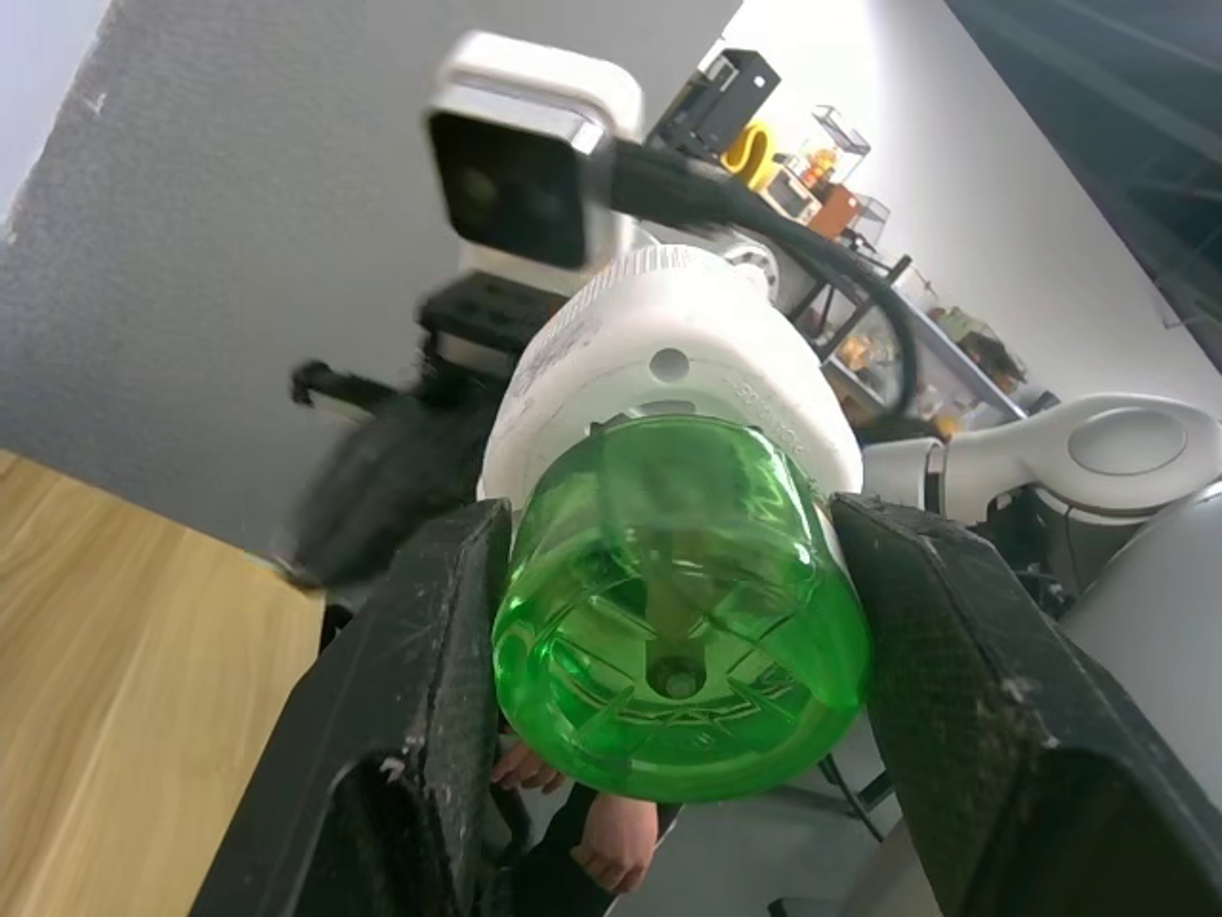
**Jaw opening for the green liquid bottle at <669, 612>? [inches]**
1.6

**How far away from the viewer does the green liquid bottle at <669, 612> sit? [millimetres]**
82

